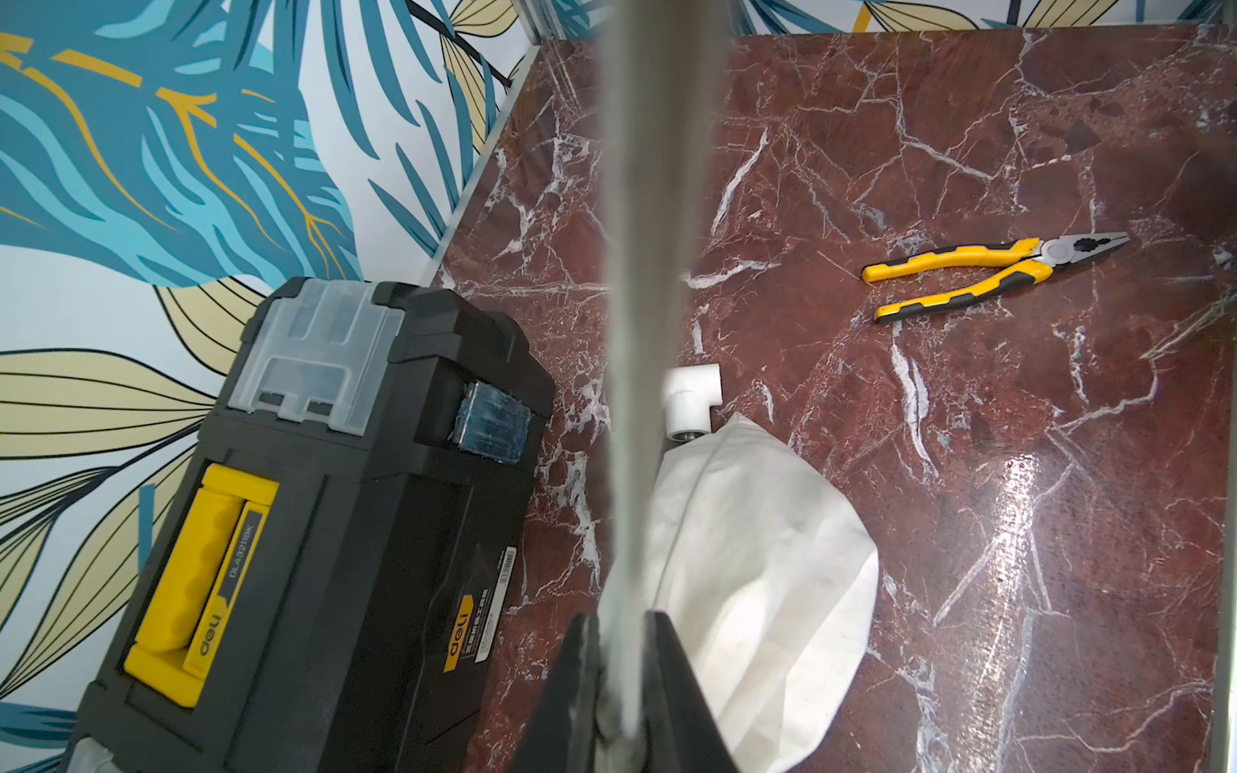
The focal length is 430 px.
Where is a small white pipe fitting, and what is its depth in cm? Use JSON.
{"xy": [693, 384], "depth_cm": 37.0}
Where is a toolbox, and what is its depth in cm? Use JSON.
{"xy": [303, 648], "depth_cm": 23.7}
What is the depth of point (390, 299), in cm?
29.2
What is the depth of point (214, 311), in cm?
38.7
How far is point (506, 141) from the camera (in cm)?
57.8
